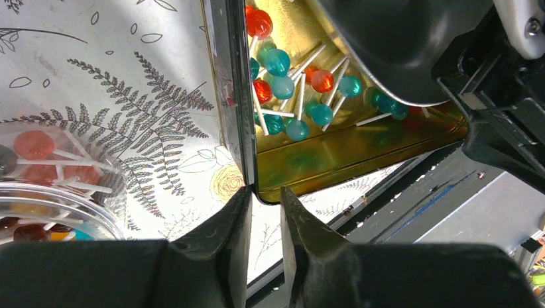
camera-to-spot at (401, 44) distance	16.8 cm
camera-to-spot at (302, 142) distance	19.0 cm
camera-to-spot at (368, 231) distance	32.3 cm
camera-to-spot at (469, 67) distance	10.8 cm
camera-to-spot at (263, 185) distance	16.1 cm
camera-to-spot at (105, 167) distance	15.1 cm
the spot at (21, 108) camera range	12.9 cm
